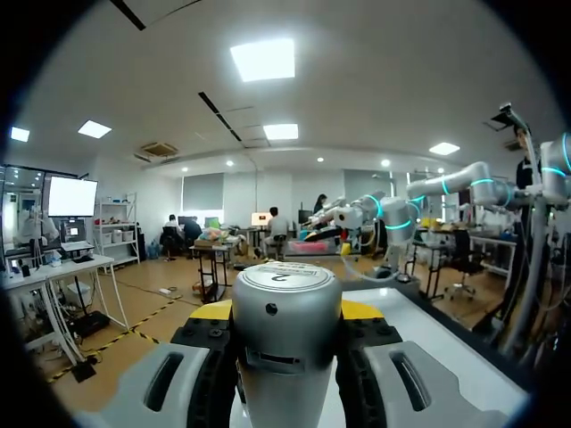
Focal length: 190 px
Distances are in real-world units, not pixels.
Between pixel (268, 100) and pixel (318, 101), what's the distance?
About 0.7 m
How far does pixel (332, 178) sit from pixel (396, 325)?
About 4.8 m
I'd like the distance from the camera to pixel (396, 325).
About 0.4 m
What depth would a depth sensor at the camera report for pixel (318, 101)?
About 2.2 m
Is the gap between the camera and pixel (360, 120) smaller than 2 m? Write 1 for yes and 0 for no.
0
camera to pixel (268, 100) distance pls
About 2.2 m
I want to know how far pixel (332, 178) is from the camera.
About 5.0 m
